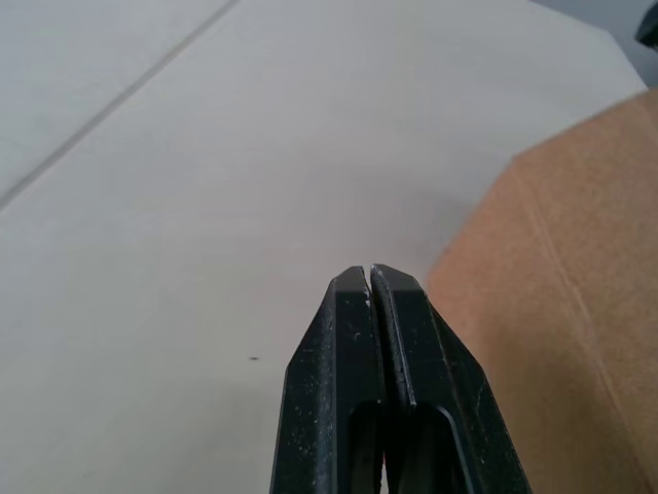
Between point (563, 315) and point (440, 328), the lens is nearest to point (440, 328).
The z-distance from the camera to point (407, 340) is six centimetres.
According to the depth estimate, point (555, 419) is nine centimetres from the camera.
